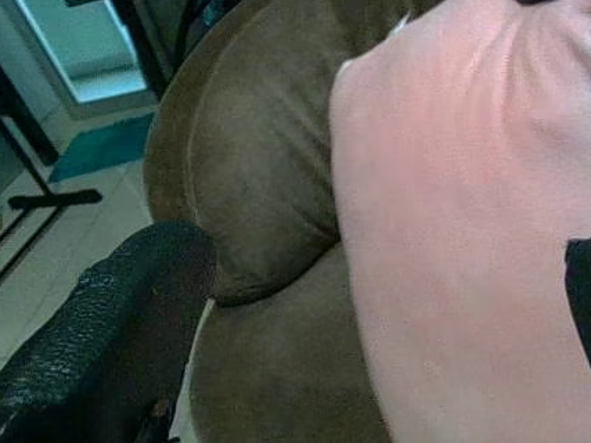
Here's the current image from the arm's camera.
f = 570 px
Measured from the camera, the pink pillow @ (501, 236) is 349 millimeters away.
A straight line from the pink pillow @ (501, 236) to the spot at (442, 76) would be 123 millimeters long.
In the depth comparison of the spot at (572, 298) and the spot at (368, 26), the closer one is the spot at (572, 298).
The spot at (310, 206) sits 754 millimeters from the camera.
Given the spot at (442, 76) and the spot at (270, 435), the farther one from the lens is the spot at (270, 435).
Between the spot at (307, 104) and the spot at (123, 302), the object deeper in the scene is the spot at (307, 104).
